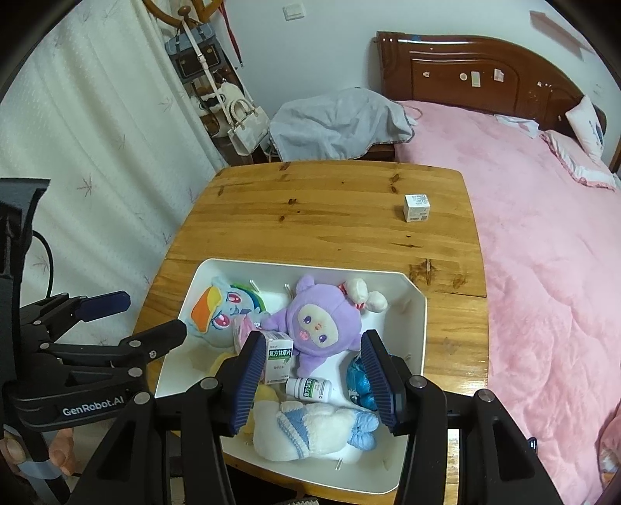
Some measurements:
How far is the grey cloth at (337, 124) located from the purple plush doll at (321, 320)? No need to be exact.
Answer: 80 centimeters.
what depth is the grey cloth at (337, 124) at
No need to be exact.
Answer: 78 centimeters.
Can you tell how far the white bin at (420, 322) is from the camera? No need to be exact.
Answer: 24 centimeters.
